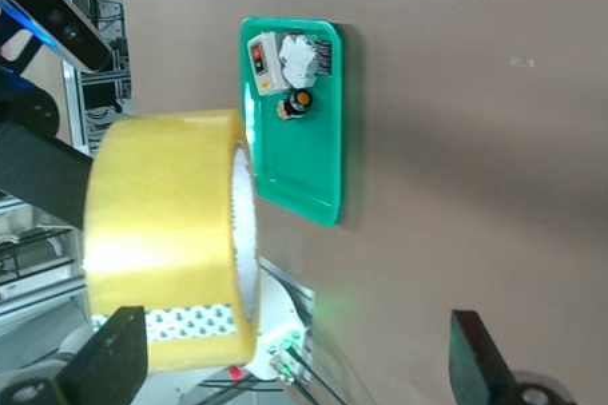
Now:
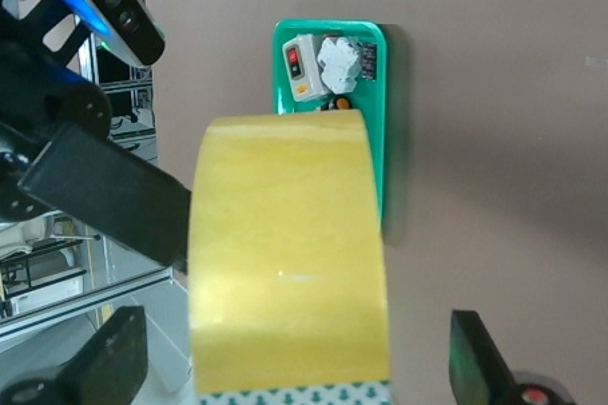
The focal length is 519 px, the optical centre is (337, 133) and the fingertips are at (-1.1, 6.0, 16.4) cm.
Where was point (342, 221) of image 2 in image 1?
[198, 190]
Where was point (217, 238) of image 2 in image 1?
[106, 205]
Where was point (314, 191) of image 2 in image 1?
[181, 169]
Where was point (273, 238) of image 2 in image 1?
[147, 204]
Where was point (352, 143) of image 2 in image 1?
[215, 133]
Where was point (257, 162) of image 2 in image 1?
[141, 149]
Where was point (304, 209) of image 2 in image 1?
[171, 183]
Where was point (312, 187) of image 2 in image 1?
[179, 167]
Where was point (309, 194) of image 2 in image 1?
[176, 172]
